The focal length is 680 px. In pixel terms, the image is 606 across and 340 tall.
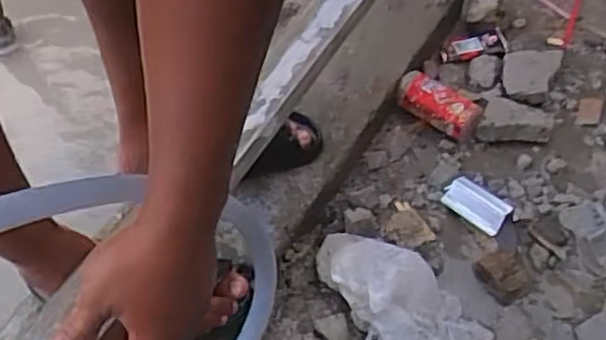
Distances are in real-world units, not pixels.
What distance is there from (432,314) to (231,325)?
0.760 ft

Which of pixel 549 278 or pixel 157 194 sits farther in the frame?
pixel 549 278

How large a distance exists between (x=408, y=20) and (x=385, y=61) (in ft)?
0.388

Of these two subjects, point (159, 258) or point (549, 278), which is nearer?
point (159, 258)

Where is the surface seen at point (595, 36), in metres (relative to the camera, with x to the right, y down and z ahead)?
(0.507, -0.230, 1.150)

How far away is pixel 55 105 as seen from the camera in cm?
118.2

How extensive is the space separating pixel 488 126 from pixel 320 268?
1.150ft

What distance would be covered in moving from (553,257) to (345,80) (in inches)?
15.42

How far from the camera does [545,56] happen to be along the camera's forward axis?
3.551 ft

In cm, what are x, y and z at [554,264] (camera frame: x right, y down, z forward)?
(32.0, 12.1, 83.4)

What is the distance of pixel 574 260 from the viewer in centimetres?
83.4

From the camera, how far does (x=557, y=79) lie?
1.081 m

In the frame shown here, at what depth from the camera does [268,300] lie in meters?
0.614

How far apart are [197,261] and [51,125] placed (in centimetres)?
81.6

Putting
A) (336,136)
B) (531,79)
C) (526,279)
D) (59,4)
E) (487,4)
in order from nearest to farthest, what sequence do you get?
(526,279) < (336,136) < (531,79) < (487,4) < (59,4)

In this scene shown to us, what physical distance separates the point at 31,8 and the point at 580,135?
103.5 centimetres

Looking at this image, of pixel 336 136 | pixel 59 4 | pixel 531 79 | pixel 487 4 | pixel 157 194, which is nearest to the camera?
pixel 157 194

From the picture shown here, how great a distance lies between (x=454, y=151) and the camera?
0.975 meters

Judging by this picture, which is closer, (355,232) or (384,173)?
(355,232)

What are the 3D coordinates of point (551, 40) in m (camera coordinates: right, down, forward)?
(0.435, -0.225, 1.163)

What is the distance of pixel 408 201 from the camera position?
2.994ft

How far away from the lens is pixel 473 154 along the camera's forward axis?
0.979 meters

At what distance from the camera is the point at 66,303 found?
0.482 meters
